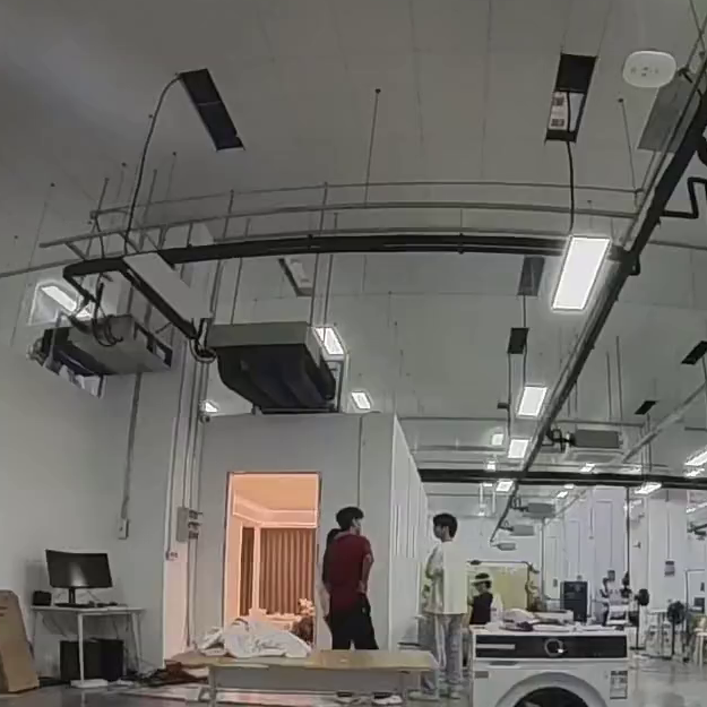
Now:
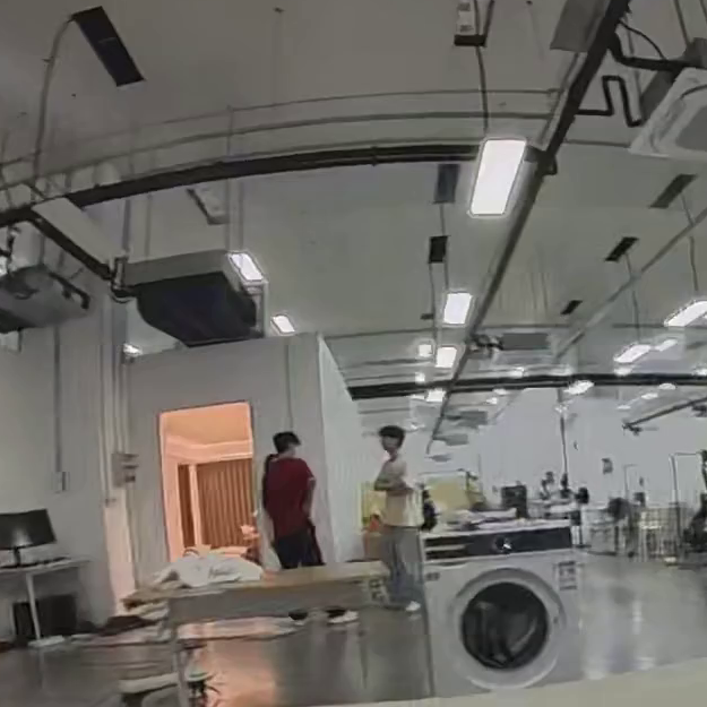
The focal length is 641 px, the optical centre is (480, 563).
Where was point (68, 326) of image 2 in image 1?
[149, 378]
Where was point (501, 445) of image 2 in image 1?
[566, 539]
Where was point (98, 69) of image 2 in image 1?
[200, 131]
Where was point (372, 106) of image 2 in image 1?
[462, 193]
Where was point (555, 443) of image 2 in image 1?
[620, 543]
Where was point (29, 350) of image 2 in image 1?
[108, 396]
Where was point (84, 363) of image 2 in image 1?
[160, 416]
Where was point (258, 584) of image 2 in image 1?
[305, 662]
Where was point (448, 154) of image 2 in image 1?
[534, 247]
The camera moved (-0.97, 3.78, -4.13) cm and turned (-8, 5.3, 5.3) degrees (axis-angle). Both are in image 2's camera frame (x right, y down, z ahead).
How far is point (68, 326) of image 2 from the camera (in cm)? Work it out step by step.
Match in image 1: (149, 378)
Lens distortion: too large to triangulate
Estimated depth: about 591.3 cm
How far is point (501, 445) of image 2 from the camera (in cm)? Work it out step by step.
Match in image 1: (566, 539)
Lens distortion: small
Without the rotation = (566, 539) rotated by (8, -5.3, -5.3) degrees = (500, 444)
Parallax in x = 500 - 501 = -1 px, too small to triangulate
Estimated depth: about 856.7 cm
